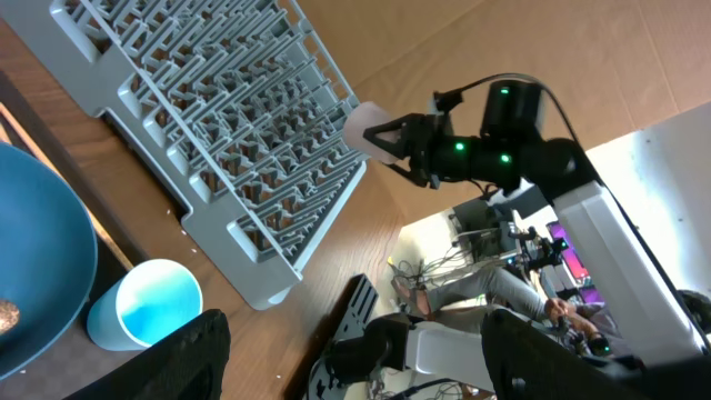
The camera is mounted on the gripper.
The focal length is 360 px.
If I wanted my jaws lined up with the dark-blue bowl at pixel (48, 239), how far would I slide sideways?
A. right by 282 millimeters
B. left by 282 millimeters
B. left by 282 millimeters
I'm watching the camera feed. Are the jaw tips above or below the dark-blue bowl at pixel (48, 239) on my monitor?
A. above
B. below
B. below
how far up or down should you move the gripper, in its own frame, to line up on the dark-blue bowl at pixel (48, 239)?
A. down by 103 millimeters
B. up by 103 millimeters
A. down by 103 millimeters
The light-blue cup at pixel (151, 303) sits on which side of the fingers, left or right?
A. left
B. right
A. left
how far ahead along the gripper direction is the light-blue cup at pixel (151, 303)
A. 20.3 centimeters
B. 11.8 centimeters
A. 20.3 centimeters
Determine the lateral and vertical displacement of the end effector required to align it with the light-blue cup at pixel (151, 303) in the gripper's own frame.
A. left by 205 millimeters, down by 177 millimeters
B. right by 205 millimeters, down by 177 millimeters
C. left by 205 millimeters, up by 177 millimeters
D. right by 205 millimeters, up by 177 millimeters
A. left by 205 millimeters, down by 177 millimeters
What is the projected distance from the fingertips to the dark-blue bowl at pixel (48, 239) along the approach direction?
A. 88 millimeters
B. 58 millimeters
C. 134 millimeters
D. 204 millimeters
D. 204 millimeters
